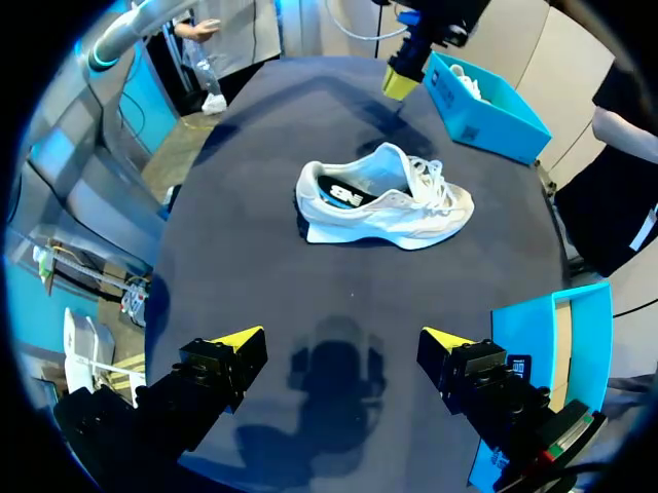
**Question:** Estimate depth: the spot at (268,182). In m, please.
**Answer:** 0.383 metres.

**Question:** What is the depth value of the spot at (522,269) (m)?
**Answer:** The camera is 0.329 metres from the spot at (522,269).

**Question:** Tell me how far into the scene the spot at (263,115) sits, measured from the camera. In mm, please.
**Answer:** Depth: 467 millimetres.

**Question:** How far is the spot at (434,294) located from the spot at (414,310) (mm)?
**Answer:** My estimate is 42 millimetres.

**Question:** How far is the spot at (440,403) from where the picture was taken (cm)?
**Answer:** I'd say 25.2 centimetres.

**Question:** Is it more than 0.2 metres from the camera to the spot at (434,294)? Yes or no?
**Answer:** Yes

